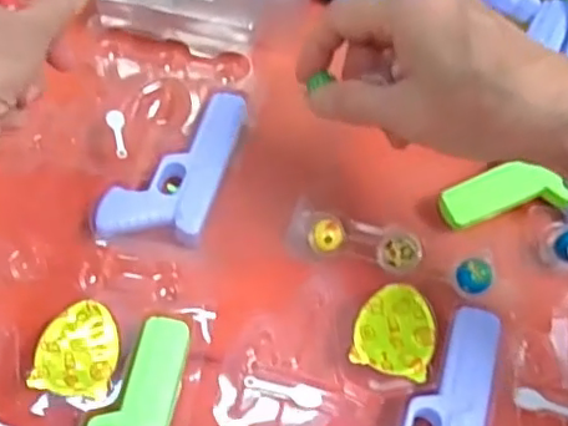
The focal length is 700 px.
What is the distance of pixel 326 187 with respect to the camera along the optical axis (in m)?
0.44

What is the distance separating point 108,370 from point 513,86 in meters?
0.22

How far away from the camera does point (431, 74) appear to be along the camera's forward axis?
0.32 metres

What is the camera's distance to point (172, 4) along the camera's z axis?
464 millimetres

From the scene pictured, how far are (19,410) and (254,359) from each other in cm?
12.0

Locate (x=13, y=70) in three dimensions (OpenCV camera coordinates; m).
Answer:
(-0.123, -0.064, 0.314)

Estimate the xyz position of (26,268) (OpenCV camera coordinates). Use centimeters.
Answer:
(-14.3, 3.1, 37.3)

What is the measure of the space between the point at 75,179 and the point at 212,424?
17.4cm

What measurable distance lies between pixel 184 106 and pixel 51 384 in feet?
0.67

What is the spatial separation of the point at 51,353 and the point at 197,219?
0.11m

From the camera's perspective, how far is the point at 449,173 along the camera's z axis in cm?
43.0

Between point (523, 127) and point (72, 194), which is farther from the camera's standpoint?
point (72, 194)

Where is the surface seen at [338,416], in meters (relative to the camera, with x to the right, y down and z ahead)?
(0.026, 0.100, 0.337)

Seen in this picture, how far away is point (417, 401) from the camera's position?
340 millimetres

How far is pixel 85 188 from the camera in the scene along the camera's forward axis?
411 millimetres

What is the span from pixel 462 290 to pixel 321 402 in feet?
0.34

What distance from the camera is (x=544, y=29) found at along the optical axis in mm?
481

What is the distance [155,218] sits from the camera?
389mm

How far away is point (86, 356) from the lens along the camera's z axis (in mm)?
334
